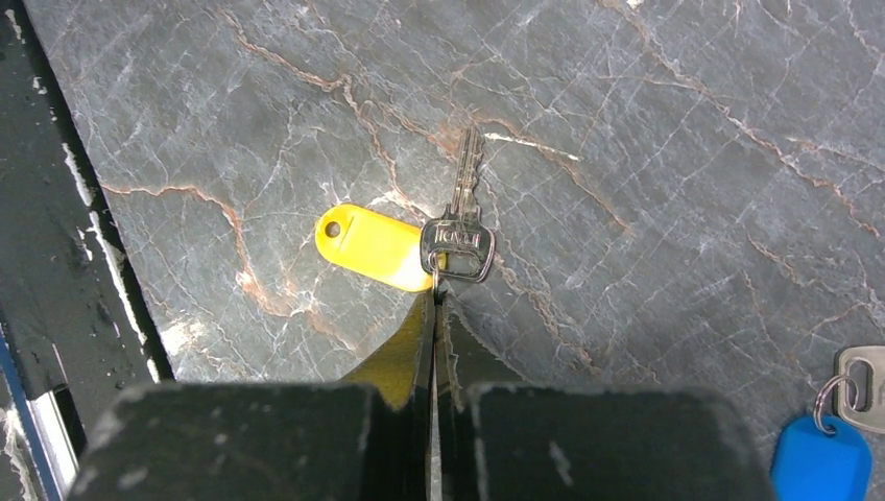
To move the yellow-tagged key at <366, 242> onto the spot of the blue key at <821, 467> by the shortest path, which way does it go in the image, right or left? right
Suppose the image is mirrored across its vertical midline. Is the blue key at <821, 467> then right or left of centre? left
